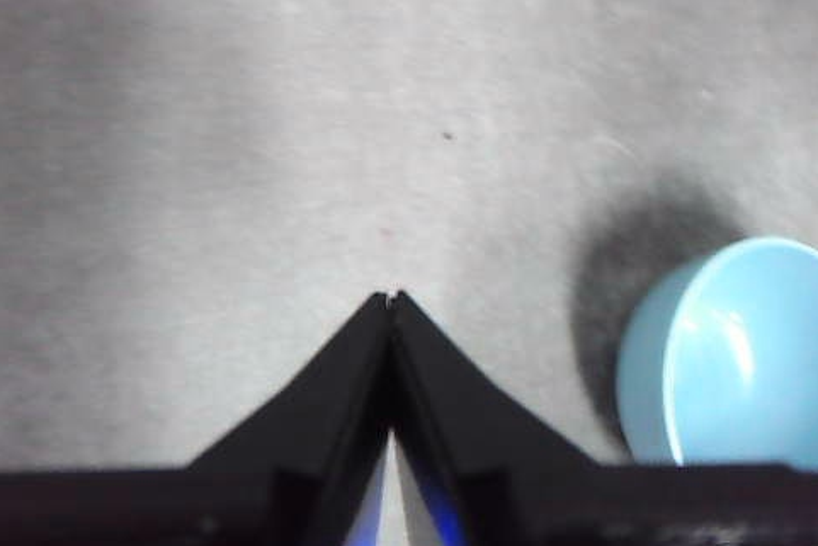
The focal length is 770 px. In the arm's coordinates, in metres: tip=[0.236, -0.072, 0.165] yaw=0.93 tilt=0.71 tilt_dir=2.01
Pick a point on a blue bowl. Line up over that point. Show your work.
Blue bowl: at (755, 354)
Where the gripper would land: (218, 358)
Gap right in the image ≈ 0.244 m
Gap up in the image ≈ 0.002 m
Image right, in the arm's axes = (cos(yaw), sin(yaw)) = (cos(0.93), sin(0.93)) = (0.598, 0.802)
Image up, in the arm's axes = (-sin(yaw), cos(yaw)) = (-0.802, 0.598)
Move = gap right × image right + gap up × image up = 0.244 × (0.598, 0.802) + 0.002 × (-0.802, 0.598) = (0.144, 0.197) m
Goal = tip + move = (0.236, -0.072) + (0.144, 0.197) = (0.380, 0.125) m
Length of the move = √(0.144² + 0.197²) = 0.244 m
Lined up before moving (within 0.02 m)? 0.244 ≥ 0.02, so no
